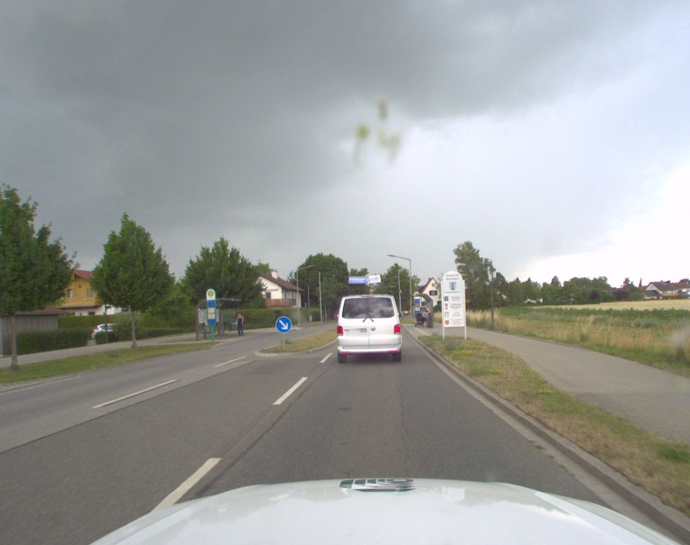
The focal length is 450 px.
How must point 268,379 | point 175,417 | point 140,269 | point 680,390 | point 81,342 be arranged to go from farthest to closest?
point 81,342 > point 140,269 > point 268,379 > point 680,390 > point 175,417

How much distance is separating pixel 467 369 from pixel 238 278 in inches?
1032

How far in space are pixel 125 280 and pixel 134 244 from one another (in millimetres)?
2185

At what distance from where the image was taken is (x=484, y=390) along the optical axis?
7.50 meters

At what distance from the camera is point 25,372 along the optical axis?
16.3m

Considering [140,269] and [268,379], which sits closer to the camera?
[268,379]

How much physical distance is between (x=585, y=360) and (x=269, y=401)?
825cm

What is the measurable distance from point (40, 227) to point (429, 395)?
1683 cm

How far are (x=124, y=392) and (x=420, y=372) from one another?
269 inches

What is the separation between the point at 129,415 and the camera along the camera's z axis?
694 centimetres

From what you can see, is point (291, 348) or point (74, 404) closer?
point (74, 404)

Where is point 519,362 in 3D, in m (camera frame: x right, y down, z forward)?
(4.35, 2.19, 10.79)

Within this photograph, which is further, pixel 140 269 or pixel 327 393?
pixel 140 269

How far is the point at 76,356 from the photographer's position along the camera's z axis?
21.9m

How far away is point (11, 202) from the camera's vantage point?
55.0 feet

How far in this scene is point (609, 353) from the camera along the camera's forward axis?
41.2 feet

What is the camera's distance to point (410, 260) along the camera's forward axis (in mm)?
41288

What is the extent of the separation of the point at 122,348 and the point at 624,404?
2610 cm

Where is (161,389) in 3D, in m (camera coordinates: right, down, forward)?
(-3.73, 2.39, 9.34)

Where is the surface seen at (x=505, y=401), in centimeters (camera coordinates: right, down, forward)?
(243, 191, 654)

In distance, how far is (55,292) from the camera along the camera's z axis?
54.4 feet

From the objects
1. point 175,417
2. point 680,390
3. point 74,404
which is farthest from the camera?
point 74,404

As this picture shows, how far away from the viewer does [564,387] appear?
25.1ft
